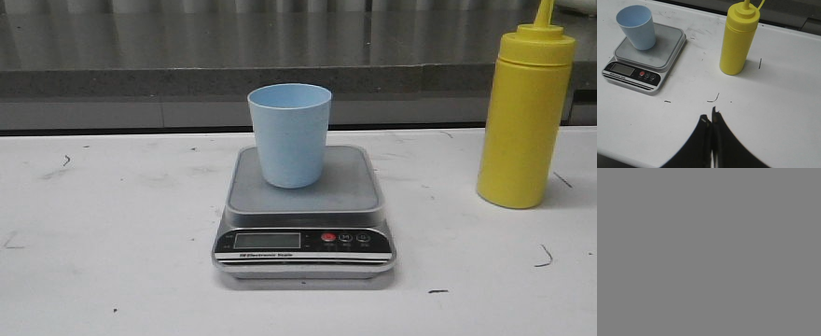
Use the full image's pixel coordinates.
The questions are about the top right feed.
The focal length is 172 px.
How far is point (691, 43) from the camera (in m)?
0.504
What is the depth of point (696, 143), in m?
0.078
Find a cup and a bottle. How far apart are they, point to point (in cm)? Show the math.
Cup: at (635, 27), depth ≈ 35.6 cm
Bottle: at (738, 40), depth ≈ 34.1 cm
Gap across the image ≈ 21.1 cm
Depth gap = 35.6 - 34.1 = 1.5 cm
Total distance = √(gap across the image² + depth gap²) = √(21.1² + 1.5²) = 21.2 cm
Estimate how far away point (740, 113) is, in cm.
39.1
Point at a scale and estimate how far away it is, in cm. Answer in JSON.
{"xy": [646, 59], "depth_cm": 41.9}
